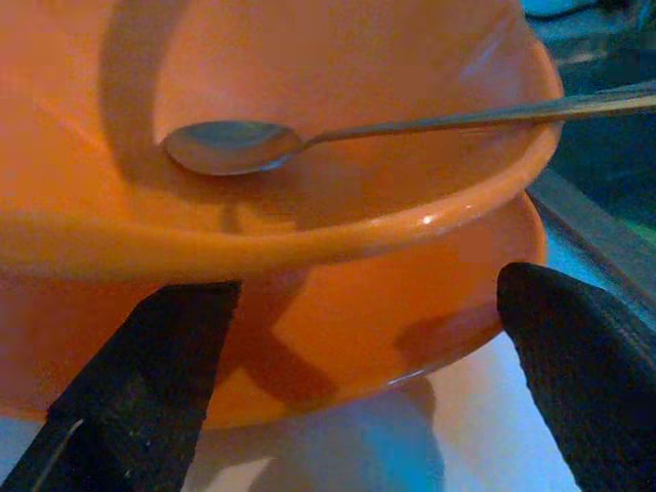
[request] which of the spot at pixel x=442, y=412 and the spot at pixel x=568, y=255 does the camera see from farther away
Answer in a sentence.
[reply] I think the spot at pixel x=568, y=255.
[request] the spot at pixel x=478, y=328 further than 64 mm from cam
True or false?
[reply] True
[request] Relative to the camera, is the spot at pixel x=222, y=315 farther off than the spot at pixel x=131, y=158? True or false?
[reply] False
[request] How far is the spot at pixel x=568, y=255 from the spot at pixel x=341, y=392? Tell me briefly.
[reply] Around 116 mm, point to point.
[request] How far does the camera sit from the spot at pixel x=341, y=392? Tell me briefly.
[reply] Approximately 104 mm.
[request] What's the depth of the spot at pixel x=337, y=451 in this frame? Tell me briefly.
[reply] Approximately 103 mm.
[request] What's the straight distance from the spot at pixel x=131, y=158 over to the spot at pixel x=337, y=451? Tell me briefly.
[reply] Close to 115 mm.
